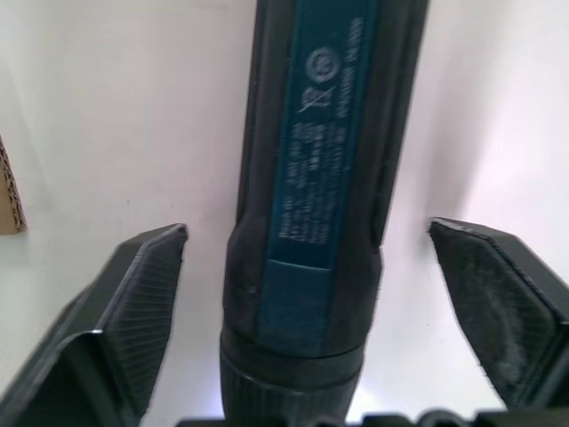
[request] For this image, determine the depth of pixel (192,17). In centimetres, please. Digits only.
[reply] 8.3
[request] Give the depth of pixel (231,269) relative to the camera. In centimetres, please. Digits only.
[reply] 8.3
[request] Estimate the distance between the camera and pixel (244,316). In centimetres, please. Digits only.
[reply] 8.1
[request] I want to know how far pixel (173,113) is from the camera. In centimetres, please. Digits only.
[reply] 9.2
